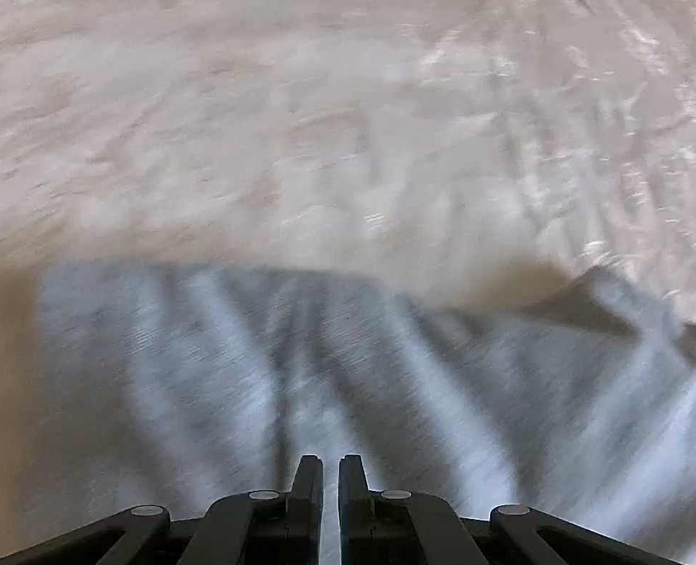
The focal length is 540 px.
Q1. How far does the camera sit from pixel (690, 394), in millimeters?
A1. 258 millimetres.

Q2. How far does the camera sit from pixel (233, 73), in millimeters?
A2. 332 millimetres.

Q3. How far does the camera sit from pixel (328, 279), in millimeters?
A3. 267 millimetres.

